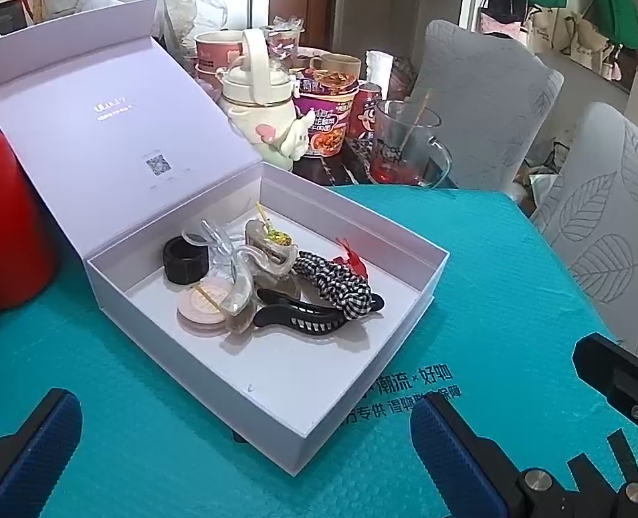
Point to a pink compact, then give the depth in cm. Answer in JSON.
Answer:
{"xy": [201, 309], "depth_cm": 32.2}

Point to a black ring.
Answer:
(186, 259)

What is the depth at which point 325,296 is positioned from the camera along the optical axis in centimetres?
33.1

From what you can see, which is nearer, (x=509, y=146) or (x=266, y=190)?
(x=266, y=190)

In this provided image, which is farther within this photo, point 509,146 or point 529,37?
point 529,37

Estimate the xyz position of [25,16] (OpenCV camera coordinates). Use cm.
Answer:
(-28.4, -25.9, 28.5)

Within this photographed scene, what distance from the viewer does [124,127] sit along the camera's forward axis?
13.80 inches

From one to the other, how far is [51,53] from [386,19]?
9.927 ft

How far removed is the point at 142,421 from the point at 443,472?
0.777 feet

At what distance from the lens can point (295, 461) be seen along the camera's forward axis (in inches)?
9.19

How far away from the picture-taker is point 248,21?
927mm

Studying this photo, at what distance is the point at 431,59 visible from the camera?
924 millimetres

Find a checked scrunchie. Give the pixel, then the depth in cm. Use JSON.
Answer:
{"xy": [338, 281], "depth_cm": 32.8}

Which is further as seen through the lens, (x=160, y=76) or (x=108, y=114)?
(x=160, y=76)

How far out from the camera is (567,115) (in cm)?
178.4

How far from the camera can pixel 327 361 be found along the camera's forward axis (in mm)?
318

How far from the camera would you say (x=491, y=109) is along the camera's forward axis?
78.0 cm

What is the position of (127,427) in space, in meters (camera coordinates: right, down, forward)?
(-0.132, 0.120, 0.249)

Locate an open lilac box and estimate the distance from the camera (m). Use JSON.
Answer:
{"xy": [298, 391], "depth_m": 0.294}

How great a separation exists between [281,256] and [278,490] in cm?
19.1

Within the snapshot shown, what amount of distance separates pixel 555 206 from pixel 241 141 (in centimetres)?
48.5
